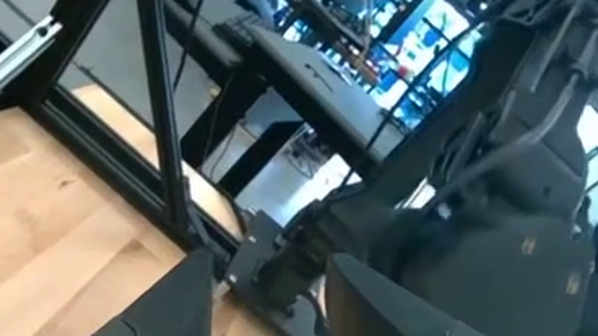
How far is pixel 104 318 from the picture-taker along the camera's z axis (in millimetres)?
420

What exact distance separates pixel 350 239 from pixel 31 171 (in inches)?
12.81

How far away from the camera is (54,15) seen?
20.55 inches

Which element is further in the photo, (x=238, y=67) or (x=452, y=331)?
(x=238, y=67)

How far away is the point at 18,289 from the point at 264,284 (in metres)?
0.277

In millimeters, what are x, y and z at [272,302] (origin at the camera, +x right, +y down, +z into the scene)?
(-31, 152, 584)

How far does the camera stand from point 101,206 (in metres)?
0.531

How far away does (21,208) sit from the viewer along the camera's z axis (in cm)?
44.3

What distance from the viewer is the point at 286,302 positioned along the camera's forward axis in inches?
23.23

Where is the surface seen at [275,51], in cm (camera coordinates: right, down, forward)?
(-5.2, -23.7, 108.9)

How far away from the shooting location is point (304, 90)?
3.489ft

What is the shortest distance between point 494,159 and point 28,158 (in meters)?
0.428

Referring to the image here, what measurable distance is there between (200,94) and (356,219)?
0.726 m

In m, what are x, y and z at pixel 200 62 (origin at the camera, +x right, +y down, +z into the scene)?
(-0.216, -0.228, 1.133)

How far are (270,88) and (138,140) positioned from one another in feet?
1.590

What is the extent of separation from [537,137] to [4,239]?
39.2 cm

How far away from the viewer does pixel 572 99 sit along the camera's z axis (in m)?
0.360

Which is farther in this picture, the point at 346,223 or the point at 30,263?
the point at 346,223

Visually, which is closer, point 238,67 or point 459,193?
point 459,193

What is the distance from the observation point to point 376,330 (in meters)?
0.082

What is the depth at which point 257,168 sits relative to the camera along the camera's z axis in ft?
5.383

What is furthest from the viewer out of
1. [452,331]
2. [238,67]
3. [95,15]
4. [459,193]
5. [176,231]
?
[238,67]

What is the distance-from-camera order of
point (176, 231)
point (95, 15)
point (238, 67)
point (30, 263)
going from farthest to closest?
point (238, 67), point (176, 231), point (95, 15), point (30, 263)
